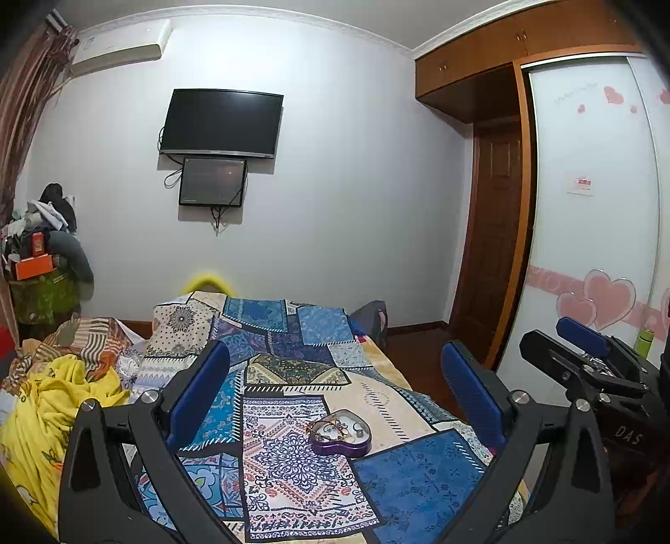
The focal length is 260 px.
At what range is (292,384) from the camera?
0.53 m

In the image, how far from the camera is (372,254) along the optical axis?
1.92m

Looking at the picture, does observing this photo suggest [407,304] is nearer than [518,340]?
No

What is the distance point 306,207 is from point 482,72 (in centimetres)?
153.0

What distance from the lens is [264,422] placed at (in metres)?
0.41

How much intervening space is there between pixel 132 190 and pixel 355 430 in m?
1.72

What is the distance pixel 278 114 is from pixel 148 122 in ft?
2.87

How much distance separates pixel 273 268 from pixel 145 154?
3.840 feet

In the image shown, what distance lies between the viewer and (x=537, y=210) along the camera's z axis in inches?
38.50

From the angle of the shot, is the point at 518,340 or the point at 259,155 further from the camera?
the point at 259,155

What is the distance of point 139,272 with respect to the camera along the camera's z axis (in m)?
1.32

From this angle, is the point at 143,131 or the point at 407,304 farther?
the point at 407,304

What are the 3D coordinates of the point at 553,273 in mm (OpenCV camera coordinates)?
(1032, 15, 894)

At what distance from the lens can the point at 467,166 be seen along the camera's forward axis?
2073 millimetres

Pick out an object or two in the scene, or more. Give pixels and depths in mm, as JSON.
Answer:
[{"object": "patchwork bedspread", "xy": [292, 468], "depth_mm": 307}]

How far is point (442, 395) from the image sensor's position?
1.42 meters

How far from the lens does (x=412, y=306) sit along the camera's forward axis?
2205 mm

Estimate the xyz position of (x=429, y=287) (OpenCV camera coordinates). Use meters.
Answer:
(0.847, 0.162, 2.232)
